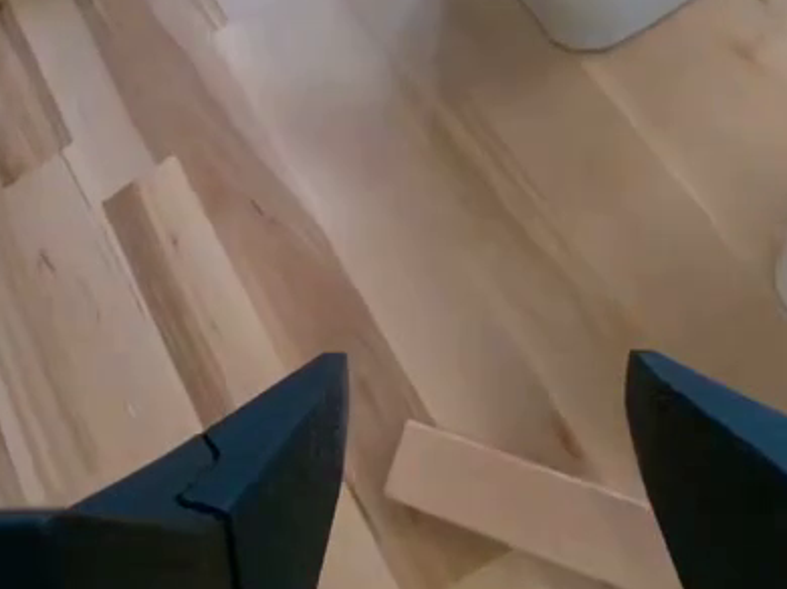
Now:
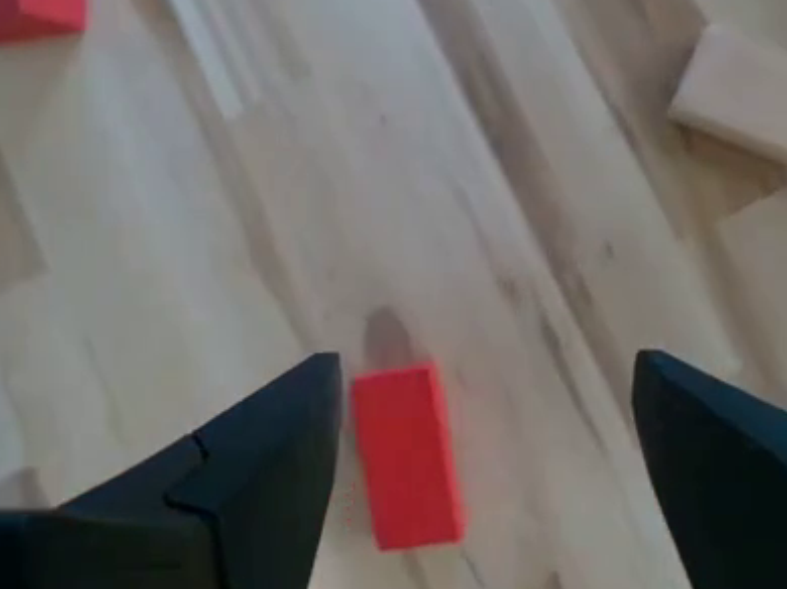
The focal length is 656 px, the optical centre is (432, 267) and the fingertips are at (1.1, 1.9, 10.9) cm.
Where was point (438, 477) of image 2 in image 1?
out of view
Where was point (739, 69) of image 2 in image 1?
[439, 459]
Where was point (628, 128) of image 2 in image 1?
[362, 507]
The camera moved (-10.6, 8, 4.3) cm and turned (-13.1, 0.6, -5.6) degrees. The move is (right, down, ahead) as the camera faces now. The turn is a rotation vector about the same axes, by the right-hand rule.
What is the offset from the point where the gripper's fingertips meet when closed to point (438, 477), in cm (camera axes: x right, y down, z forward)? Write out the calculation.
Match in image 1: out of view, so can't triangulate
Depth ~ 22.3 cm
Right of the camera = (x - centre x) * depth / focal length = (438 - 432) * 22.3 / 656 = 0.2 cm
Down from the camera = (y - centre y) * depth / focal length = (477 - 267) * 22.3 / 656 = 7.1 cm
From the fingertips = (right, down, depth) - fingertips = (0.2, 7.1, 22.3) - (1.1, 1.9, 10.9) = (-0.9, 5.2, 11.4) cm
Between the fingers? no
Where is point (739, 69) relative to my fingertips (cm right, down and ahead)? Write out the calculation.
Match in image 1: (439, 459)
Lens distortion: small
Corrected for the turn = (439, 459) rotated by (13.1, -0.6, 5.6) degrees = (421, 304)
Shift in x = 421 - 739 = -318 px
Pixels from centre = 421 - 432 = -11 px
Depth = (focal length * move right - pixels from centre * move ahead) / shift = (656 * (-10.6) - (-11) * 4.3) / (-318) = (-6953.6 - (-47.3)) / (-318) = -6906.3 / (-318) = 21.7 cm
Right of the camera = (x - centre x) * depth / focal length = (739 - 432) * 21.7 / 656 = 10.2 cm
Down from the camera = (y - centre y) * depth / focal length = (69 - 267) * 21.7 / 656 = -6.5 cm
From the fingertips = (right, down, depth) - fingertips = (10.2, -6.5, 21.7) - (1.1, 1.9, 10.9) = (9.1, -8.4, 10.8) cm
Between the fingers? no
